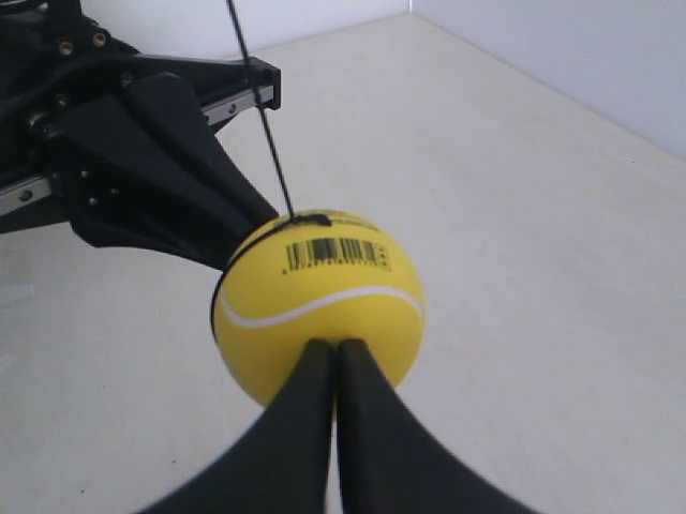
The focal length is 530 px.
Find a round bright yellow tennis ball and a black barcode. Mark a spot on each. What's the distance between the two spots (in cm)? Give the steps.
Round bright yellow tennis ball: pixel (334, 281), depth ≈ 11.7 cm
Black barcode: pixel (327, 251), depth ≈ 12.1 cm
Gap across the image ≈ 0.7 cm
Depth gap = 12.1 − 11.7 = 0.4 cm
Straight-line distance = √(gap across the image² + depth gap²) = √(0.7² + 0.4²) = 0.8 cm
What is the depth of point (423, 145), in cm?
55.4
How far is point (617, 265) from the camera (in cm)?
40.8
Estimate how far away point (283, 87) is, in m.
0.680
